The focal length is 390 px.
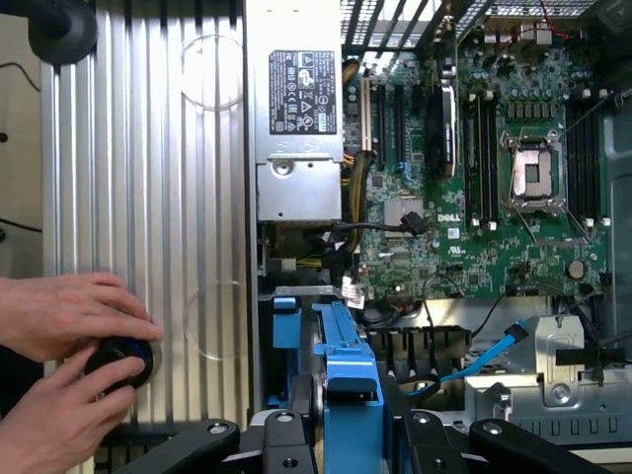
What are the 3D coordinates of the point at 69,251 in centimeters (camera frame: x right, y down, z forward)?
(-28.6, 1.1, 44.7)

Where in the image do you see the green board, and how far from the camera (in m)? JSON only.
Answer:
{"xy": [494, 252], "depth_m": 0.448}

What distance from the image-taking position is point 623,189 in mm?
438

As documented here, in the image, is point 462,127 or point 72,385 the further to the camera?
point 462,127

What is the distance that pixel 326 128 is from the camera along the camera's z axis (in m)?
0.292

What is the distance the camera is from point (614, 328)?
449 millimetres

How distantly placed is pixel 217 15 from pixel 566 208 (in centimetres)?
47.0

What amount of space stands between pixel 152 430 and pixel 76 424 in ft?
0.354

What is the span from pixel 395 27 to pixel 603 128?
0.922 feet

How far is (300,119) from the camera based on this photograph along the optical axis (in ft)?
0.955

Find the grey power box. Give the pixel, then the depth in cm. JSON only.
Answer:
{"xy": [301, 189], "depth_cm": 29.2}

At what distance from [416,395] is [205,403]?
10.13 inches

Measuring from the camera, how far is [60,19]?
0.422 m

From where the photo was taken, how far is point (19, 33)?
1298 mm

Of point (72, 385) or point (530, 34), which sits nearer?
point (72, 385)

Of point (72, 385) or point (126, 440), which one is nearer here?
point (72, 385)

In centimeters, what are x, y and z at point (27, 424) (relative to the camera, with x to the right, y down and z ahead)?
(-26.0, 16.5, 34.6)

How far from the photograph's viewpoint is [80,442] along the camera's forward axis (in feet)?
1.185

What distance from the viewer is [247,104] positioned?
11.26 inches
